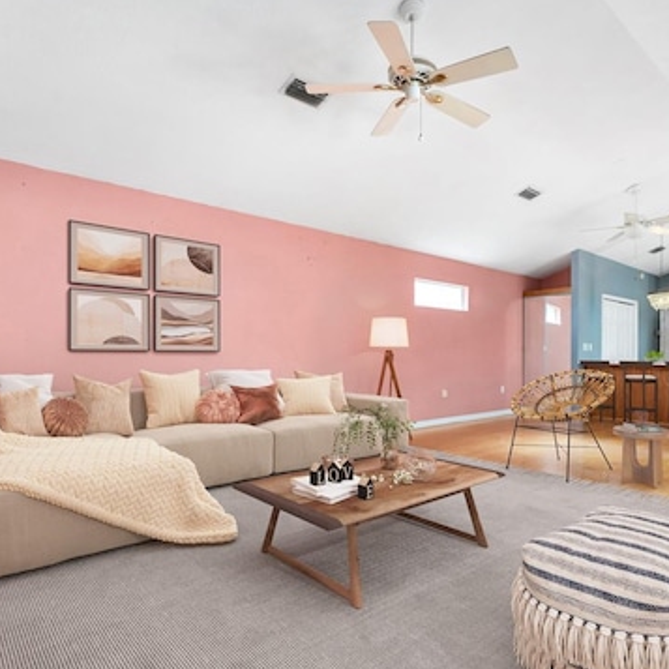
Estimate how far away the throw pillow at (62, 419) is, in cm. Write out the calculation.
Opposite edges: (41, 416), (87, 416)
Physical size: about 31.8 cm
Size in pixels = 87 - 41 = 46 px
Focal length: about 500 px
Depth = focal length * physical size / size in pixels = 500 * 31.8 / 46 = 345.7 cm
